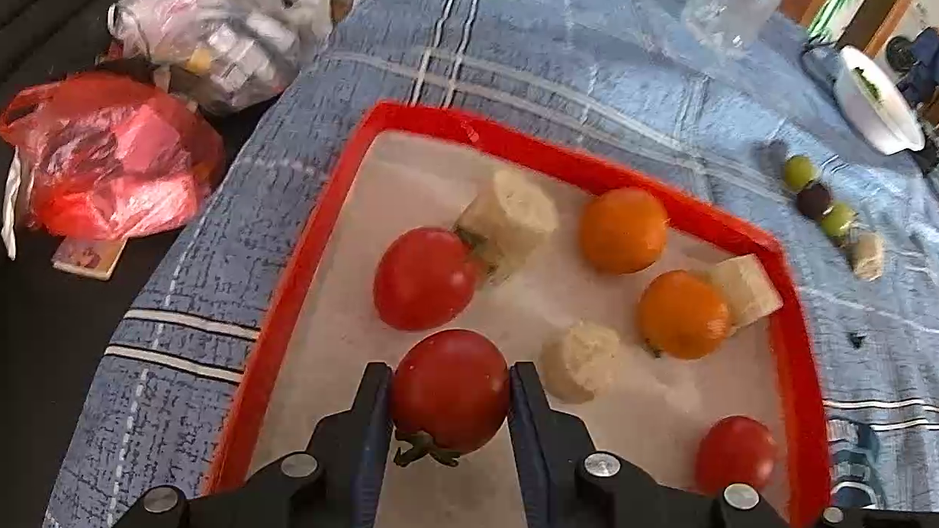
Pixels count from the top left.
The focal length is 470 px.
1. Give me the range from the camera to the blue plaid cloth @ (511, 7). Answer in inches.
Roughly 11.6in.
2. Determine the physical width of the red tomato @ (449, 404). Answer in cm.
My estimate is 2.8cm.
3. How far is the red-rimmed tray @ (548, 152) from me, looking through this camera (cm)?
About 17.9cm from the camera.
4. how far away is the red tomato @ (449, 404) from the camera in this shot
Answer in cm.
Depth: 10.2cm.
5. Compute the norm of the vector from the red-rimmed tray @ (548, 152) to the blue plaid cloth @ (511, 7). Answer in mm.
About 175mm.
